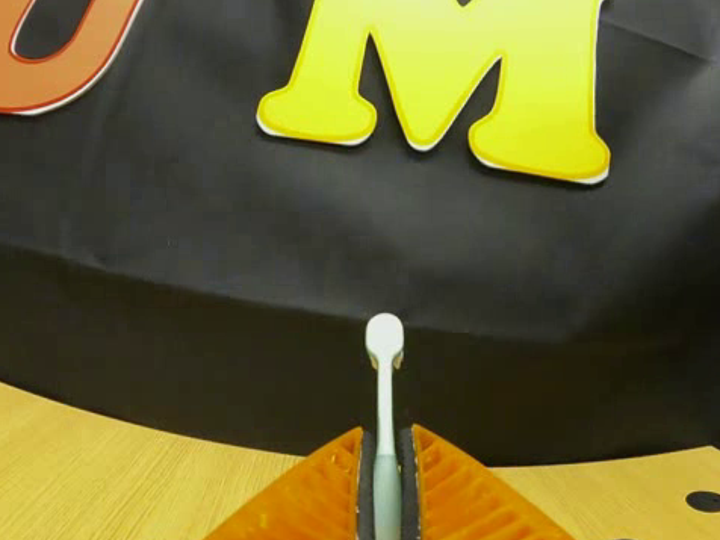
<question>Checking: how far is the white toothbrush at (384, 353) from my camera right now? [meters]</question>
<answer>About 0.169 m from the camera.</answer>
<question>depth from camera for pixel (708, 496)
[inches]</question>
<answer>About 13.1 in.</answer>
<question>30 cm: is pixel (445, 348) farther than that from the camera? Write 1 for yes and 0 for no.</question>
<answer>1</answer>
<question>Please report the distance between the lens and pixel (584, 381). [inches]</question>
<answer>Looks like 15.5 in.</answer>
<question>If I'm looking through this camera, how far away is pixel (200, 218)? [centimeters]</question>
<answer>Maybe 36.6 cm.</answer>
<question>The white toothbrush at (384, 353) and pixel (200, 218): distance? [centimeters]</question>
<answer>The distance is about 25.2 cm.</answer>
